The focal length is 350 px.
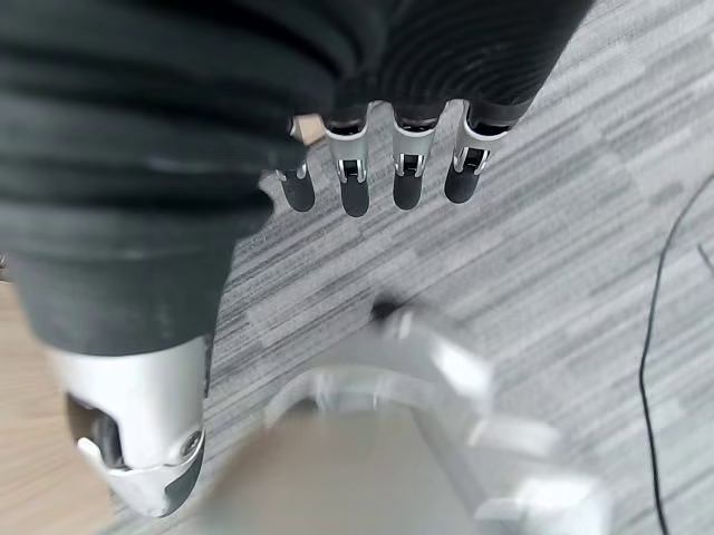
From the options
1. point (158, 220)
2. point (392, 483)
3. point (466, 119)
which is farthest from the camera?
point (392, 483)

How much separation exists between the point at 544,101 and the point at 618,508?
0.702 m

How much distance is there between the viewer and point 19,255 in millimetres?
49

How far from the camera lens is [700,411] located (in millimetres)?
569

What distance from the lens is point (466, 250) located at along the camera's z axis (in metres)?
0.618

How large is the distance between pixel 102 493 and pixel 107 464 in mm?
646

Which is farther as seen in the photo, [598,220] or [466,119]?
[598,220]

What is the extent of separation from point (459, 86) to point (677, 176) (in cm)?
77.7

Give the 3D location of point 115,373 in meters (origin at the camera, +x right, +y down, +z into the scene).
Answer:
(-0.040, 0.016, 0.063)

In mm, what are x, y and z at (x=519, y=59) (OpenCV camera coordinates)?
(37, -46, 72)

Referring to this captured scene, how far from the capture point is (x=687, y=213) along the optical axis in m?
0.594

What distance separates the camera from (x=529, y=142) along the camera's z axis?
0.624m

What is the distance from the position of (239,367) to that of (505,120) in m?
0.599

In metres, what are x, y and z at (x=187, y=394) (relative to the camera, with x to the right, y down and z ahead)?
(-0.032, 0.024, 0.076)

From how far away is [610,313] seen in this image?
59.2 cm

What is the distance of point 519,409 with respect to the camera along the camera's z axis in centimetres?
59.0

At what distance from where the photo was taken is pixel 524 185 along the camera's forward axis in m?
0.619

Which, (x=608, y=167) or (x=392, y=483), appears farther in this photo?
(x=608, y=167)

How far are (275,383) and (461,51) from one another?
2.014ft

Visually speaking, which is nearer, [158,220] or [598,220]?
[158,220]

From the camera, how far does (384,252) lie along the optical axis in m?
0.629

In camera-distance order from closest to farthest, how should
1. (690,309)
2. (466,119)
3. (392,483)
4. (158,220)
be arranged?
(158,220) → (466,119) → (392,483) → (690,309)

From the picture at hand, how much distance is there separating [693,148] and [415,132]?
0.772 m
